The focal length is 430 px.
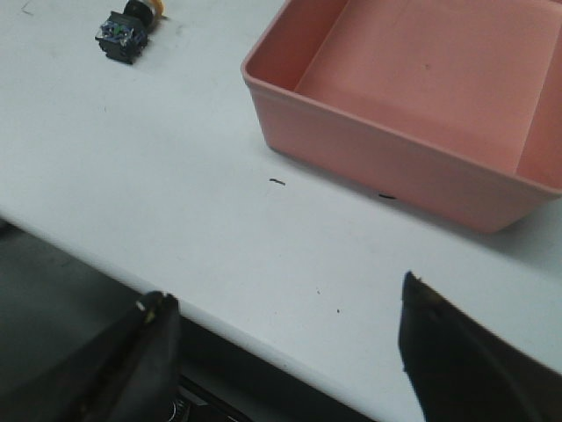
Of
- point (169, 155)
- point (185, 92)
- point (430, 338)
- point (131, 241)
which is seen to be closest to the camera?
point (430, 338)

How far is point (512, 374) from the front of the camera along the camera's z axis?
0.07 meters

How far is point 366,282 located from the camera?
13.70 inches

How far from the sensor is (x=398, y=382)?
1.035 ft

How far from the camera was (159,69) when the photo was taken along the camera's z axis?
17.82 inches

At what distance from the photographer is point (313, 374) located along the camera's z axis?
0.32 m

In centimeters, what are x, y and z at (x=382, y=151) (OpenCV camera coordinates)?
(7.7, -3.6, 31.8)

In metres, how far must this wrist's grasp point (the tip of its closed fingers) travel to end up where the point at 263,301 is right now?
0.23

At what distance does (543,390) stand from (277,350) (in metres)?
0.28

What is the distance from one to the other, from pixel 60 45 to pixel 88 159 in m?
0.16

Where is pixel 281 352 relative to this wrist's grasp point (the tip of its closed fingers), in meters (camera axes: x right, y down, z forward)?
(-0.001, 0.083, 0.211)

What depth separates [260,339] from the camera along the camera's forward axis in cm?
33.2

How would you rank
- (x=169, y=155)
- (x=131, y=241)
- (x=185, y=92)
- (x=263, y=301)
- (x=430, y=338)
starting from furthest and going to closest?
1. (x=185, y=92)
2. (x=169, y=155)
3. (x=131, y=241)
4. (x=263, y=301)
5. (x=430, y=338)

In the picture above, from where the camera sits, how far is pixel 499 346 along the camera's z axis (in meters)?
0.08

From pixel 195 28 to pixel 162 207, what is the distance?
0.22 meters

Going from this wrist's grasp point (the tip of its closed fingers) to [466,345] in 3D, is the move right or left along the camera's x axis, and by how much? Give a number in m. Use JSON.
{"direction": "right", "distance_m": 0.032}

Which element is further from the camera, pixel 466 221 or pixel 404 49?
pixel 404 49

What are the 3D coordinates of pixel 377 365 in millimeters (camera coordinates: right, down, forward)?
(73, 121, 321)

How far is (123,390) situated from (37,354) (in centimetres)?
121.2

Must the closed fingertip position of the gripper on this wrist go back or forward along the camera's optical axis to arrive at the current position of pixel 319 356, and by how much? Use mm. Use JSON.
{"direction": "forward", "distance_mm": 208}

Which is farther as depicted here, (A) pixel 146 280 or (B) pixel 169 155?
(B) pixel 169 155

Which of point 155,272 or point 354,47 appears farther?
point 354,47

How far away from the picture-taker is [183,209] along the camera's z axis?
38.1cm

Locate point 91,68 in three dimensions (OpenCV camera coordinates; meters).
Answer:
(-0.195, -0.139, 0.456)

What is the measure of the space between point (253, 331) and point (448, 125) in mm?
257

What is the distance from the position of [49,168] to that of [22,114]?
0.07 m

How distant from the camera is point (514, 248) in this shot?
0.36m
